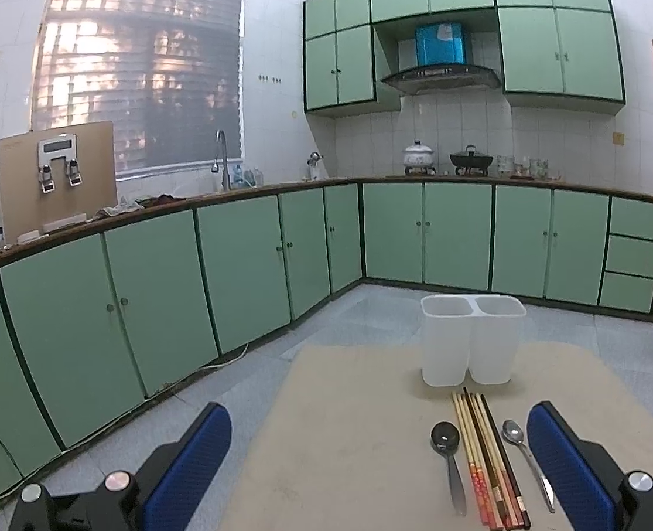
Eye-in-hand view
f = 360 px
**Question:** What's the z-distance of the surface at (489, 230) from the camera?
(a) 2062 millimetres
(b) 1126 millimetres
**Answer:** a

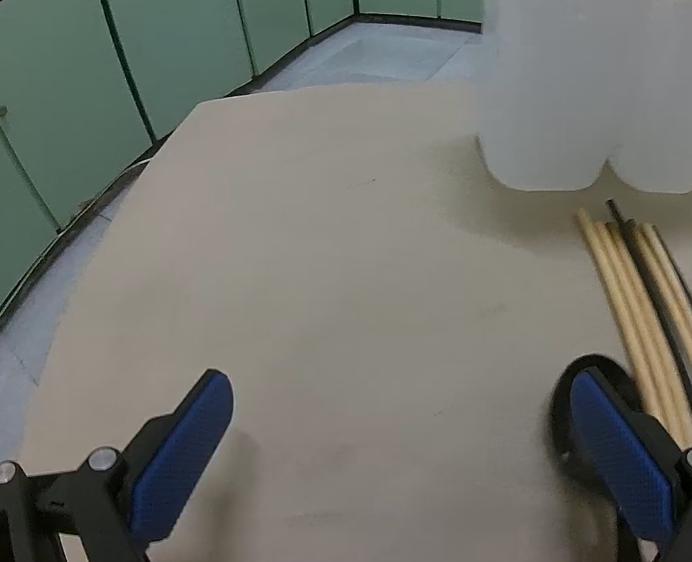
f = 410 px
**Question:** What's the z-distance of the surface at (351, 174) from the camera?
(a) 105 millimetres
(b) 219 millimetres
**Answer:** b

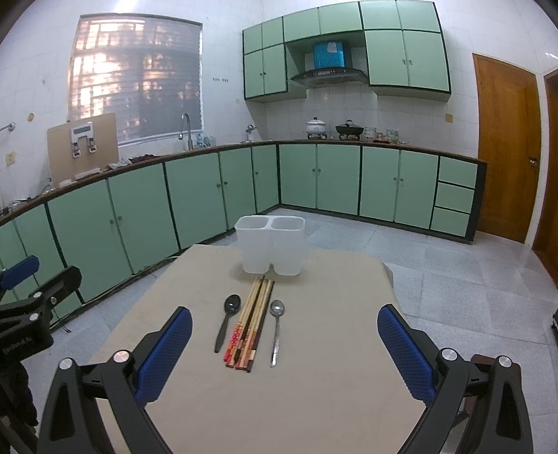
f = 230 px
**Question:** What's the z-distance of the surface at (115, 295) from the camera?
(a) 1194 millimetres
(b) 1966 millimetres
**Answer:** a

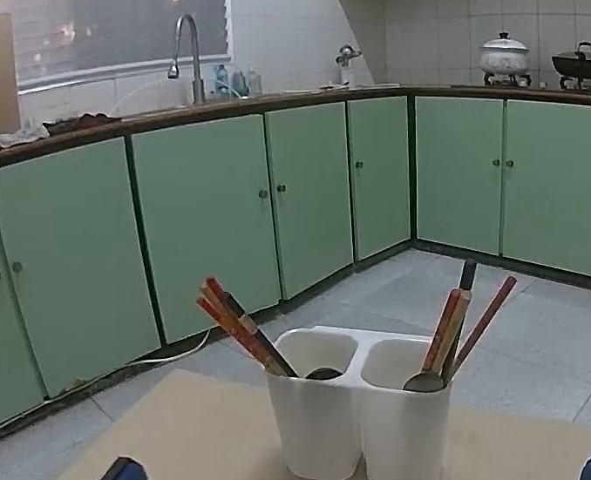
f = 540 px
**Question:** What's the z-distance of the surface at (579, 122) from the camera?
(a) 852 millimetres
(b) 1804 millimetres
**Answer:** b

